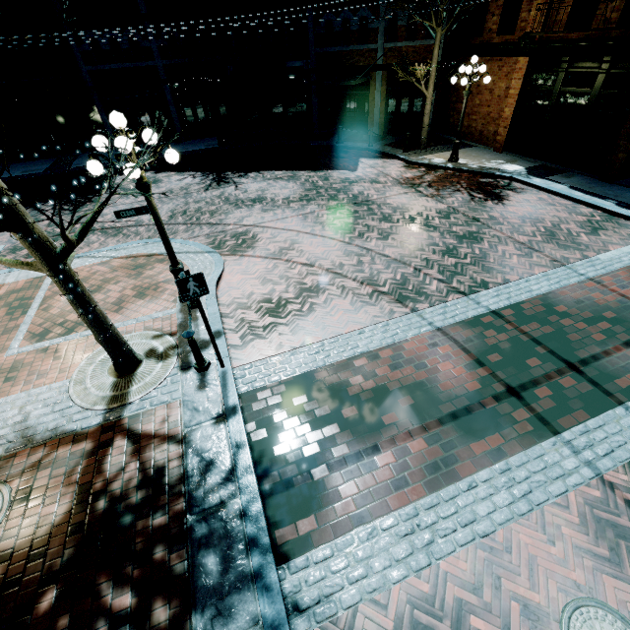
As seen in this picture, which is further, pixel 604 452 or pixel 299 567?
pixel 604 452

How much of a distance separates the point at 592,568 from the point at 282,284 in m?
6.78

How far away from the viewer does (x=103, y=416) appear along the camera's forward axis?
5.04 metres

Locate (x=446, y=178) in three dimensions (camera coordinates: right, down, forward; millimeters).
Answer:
(5423, -5627, 13000)

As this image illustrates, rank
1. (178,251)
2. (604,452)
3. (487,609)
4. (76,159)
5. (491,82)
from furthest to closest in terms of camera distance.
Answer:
(76,159) > (491,82) > (178,251) > (604,452) > (487,609)

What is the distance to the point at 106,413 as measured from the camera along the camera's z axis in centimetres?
508

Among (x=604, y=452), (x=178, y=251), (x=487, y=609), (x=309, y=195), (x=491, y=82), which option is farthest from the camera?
(x=491, y=82)

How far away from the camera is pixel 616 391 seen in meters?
5.00

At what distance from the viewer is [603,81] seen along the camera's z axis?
1068 centimetres

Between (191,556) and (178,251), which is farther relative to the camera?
(178,251)

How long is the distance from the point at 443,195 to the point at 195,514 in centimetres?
1207

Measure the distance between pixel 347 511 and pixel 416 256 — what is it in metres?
6.47

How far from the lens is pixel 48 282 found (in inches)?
328

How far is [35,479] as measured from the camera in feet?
14.3

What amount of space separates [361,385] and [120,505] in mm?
3765

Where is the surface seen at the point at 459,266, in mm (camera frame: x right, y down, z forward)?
(3643, -1231, 7957)

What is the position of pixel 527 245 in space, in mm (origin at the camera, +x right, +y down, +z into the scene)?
(5740, -1878, 8523)

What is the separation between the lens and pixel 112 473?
4355 mm

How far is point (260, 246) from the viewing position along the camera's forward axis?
31.0 ft

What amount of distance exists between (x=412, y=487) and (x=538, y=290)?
5499 mm

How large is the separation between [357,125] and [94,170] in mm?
18354

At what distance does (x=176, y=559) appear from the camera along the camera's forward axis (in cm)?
357

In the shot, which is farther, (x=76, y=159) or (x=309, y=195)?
(x=76, y=159)
